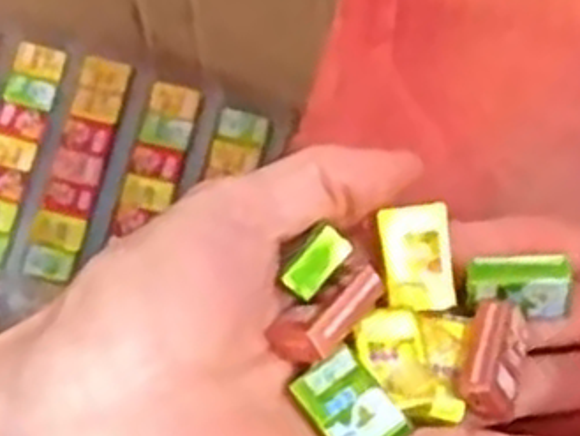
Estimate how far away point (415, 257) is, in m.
0.281
